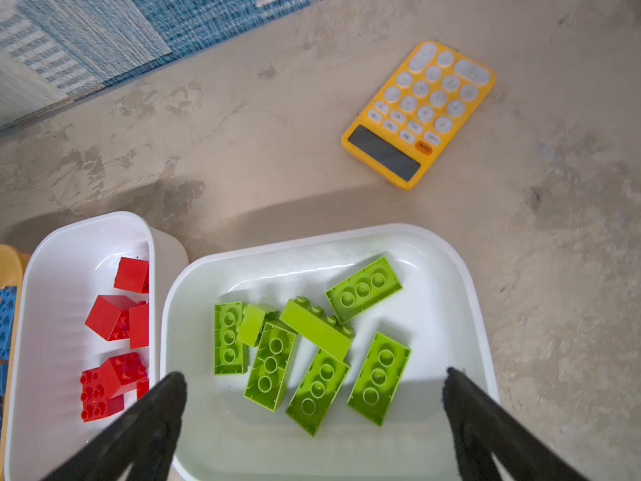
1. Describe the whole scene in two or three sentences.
Toy bricks are sorted by colour into bins on a mottled grey-beige surface, with green ones in the white bin in front and red ones in the white bin to the left. A yellow calculator lies on the surface beyond the bins, and a blue and white patterned material covers the top left corner. Two dark, blurry gripper fingers reach in from the bottom of the view.
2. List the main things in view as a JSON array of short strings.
["calculator", "green toy bricks", "red toy bricks", "blue toy bricks", "white bins", "orange-yellow bin", "blue and white patterned material", "gripper fingers"]
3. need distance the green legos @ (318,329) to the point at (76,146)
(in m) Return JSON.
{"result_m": 0.437}
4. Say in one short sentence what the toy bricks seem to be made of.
The toy bricks seem to be made of hard, glossy plastic.
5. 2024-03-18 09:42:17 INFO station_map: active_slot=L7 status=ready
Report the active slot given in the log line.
Slot L7
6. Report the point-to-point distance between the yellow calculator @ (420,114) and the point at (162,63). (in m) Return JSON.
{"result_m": 0.388}
